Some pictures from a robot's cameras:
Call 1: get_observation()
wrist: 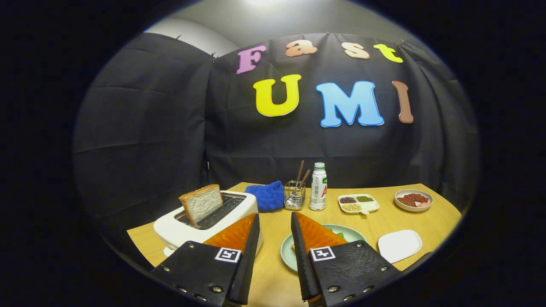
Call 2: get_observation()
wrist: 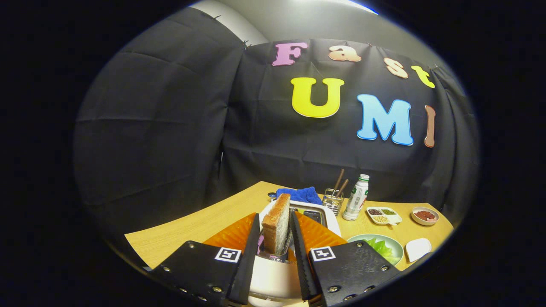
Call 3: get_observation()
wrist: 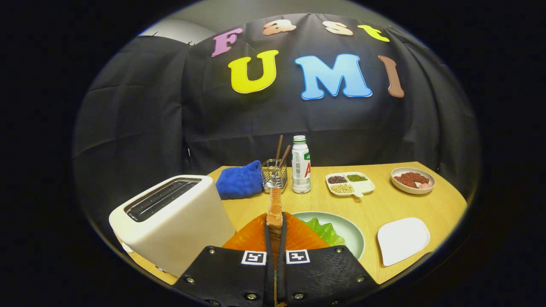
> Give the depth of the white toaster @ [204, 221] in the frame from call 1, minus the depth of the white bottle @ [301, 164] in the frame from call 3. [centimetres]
-21.1
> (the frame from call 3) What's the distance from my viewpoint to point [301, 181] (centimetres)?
42.6
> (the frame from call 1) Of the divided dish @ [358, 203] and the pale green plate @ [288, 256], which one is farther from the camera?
divided dish
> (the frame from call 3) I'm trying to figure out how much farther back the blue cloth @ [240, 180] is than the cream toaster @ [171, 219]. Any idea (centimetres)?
33.1
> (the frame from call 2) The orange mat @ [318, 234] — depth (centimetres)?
9.4
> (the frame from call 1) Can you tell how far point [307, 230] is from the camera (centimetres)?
10.2
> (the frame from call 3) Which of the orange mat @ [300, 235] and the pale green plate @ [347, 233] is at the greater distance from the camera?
pale green plate
